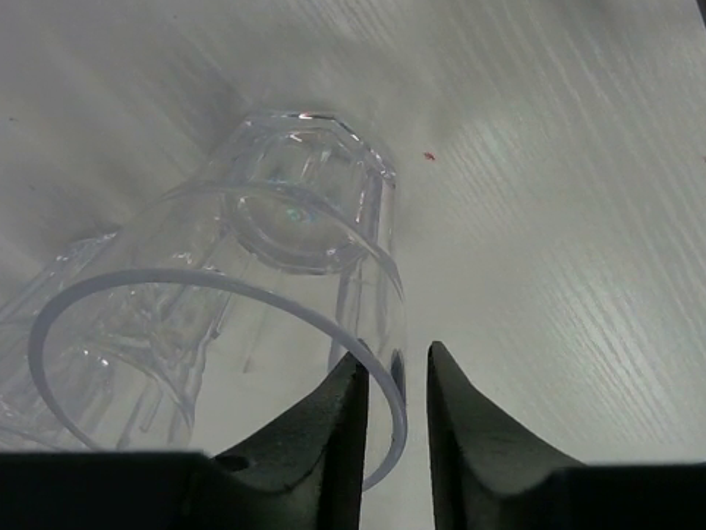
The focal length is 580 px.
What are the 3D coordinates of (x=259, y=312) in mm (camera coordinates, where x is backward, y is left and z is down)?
(-232, 37, 19)

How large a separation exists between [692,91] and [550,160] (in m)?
0.043

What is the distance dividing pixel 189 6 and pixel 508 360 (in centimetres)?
17.0

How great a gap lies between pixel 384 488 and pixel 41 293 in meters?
0.192

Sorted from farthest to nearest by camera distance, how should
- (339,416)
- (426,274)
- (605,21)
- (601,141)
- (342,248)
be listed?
1. (426,274)
2. (342,248)
3. (601,141)
4. (605,21)
5. (339,416)

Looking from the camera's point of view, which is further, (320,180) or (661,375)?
(661,375)

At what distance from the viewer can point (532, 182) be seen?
17.9cm

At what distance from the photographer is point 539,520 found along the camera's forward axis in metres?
0.034

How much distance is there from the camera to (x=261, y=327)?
0.774 feet

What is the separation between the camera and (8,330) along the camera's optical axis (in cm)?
25.6

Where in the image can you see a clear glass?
[259,297]

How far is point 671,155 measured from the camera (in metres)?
0.166

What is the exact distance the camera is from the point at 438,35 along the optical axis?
15.7cm

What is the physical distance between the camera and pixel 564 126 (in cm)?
16.6

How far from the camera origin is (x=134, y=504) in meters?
0.034

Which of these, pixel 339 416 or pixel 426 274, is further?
pixel 426 274

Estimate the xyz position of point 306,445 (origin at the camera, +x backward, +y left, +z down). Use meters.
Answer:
(-0.083, 0.007, 0.026)

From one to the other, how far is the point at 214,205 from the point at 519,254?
10.4cm
